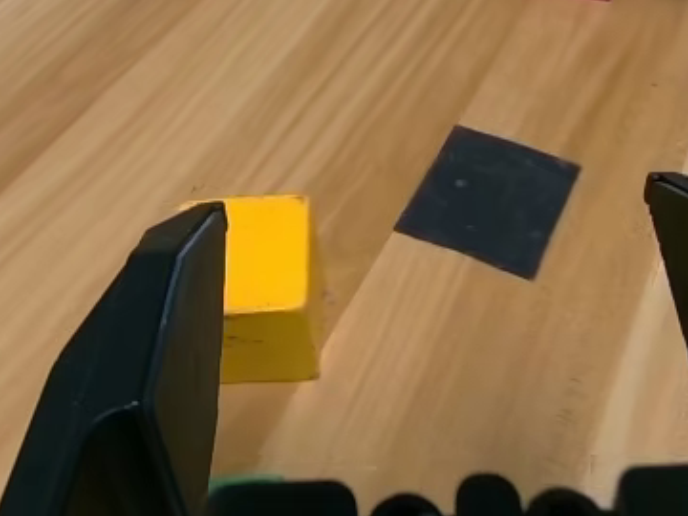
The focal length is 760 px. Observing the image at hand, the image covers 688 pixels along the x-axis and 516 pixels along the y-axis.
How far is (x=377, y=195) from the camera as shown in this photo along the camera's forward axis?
0.893ft

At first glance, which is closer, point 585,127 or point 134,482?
point 134,482

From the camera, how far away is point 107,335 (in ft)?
0.292

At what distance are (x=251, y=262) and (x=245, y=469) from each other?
0.189 feet

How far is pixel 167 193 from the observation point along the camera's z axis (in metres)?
0.278

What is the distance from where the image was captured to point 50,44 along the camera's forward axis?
33.4cm

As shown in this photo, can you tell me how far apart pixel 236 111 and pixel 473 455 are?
0.537 feet

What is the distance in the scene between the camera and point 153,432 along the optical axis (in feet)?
0.267

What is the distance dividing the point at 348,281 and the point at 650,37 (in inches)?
6.77

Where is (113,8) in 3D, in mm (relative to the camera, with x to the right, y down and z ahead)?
(-109, -118, 346)

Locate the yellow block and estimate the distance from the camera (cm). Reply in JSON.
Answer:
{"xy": [262, 285], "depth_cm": 20.6}

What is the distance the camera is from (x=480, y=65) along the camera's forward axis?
0.307 m

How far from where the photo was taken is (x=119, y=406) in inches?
3.12

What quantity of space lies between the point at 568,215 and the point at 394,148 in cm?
6.8

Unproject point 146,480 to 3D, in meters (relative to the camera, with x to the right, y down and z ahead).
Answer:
(-0.021, 0.024, 0.084)

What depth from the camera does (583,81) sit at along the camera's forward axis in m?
0.298
